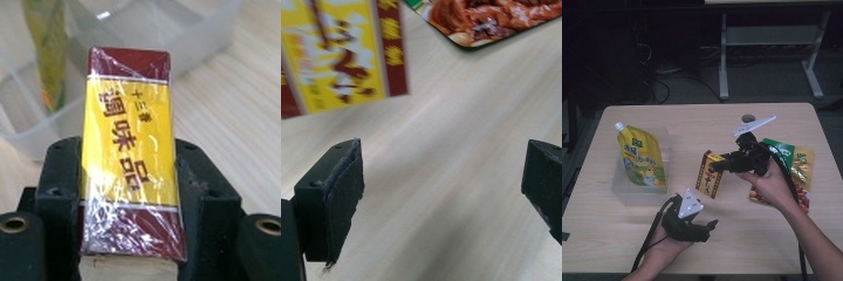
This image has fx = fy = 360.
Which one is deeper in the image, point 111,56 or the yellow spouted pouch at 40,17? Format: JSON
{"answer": "yellow spouted pouch at 40,17"}
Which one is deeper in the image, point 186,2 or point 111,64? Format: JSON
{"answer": "point 186,2"}
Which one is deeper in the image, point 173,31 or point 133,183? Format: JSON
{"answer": "point 173,31"}
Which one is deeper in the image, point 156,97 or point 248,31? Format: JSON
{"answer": "point 248,31"}
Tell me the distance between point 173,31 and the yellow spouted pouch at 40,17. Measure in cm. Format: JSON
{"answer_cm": 17.0}
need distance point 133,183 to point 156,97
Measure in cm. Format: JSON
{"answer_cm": 2.5}
